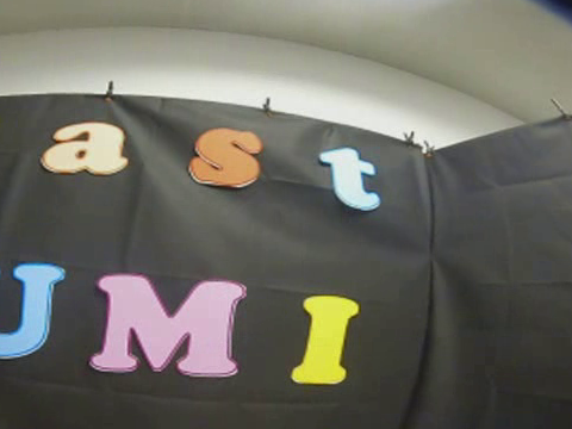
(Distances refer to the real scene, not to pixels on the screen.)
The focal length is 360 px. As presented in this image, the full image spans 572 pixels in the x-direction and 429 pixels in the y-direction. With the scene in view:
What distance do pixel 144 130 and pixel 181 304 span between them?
514 millimetres

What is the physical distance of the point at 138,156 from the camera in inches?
32.69

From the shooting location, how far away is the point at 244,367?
2.423 feet

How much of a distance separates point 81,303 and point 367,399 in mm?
776

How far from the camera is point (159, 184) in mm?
821

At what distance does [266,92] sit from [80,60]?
1.951 ft

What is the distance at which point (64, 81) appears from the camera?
2.884 ft

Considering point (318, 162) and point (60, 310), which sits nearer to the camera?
point (60, 310)

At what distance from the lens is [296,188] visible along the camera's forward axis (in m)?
0.94

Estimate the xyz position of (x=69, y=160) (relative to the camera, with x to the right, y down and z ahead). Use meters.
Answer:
(-0.506, -0.187, 0.774)

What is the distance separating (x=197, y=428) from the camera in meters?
0.65

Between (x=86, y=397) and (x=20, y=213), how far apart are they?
0.52 meters

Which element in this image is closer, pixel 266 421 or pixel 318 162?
pixel 266 421

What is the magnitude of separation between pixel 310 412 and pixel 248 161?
727 mm

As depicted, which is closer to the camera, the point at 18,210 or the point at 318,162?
the point at 18,210

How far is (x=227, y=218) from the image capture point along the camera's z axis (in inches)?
33.30

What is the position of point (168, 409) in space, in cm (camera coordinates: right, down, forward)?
(-24.1, 47.7, 64.7)

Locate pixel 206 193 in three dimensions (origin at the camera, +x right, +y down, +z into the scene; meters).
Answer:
(-0.184, -0.058, 0.852)

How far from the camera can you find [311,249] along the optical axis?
0.90 metres

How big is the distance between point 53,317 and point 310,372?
62.2 centimetres

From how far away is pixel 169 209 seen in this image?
0.81 meters
